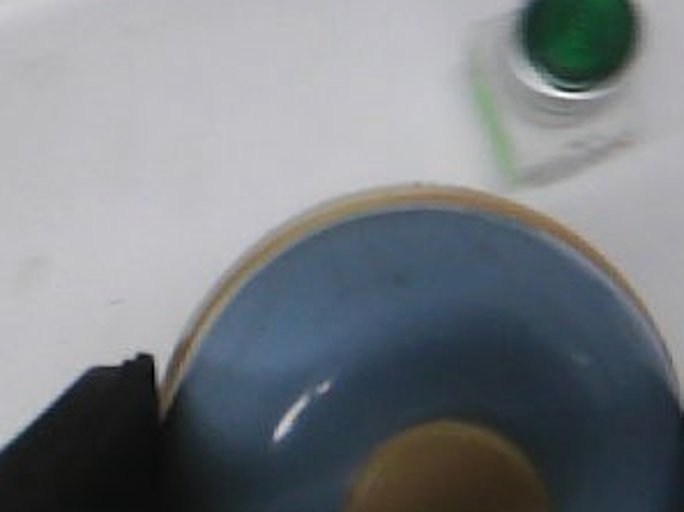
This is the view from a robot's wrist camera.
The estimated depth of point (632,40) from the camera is 21.4 centimeters.
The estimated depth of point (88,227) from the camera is 29.0 centimeters.
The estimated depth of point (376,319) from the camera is 10.6 centimeters.
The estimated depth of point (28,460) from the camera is 9.8 centimeters.
